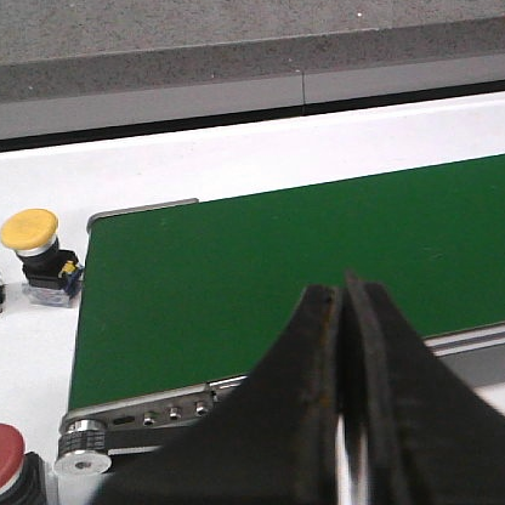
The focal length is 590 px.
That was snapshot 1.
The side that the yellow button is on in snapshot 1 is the left.
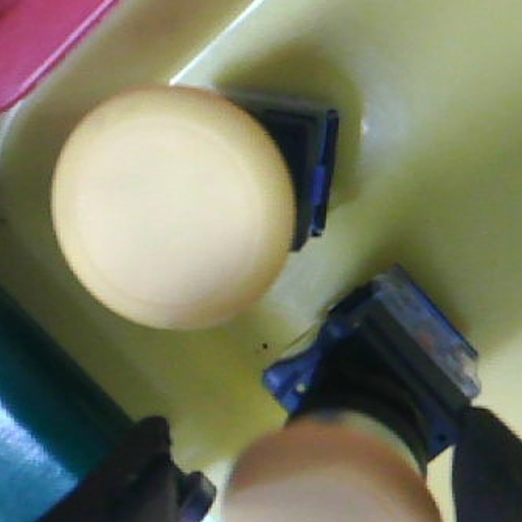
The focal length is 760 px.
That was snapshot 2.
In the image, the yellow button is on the left.
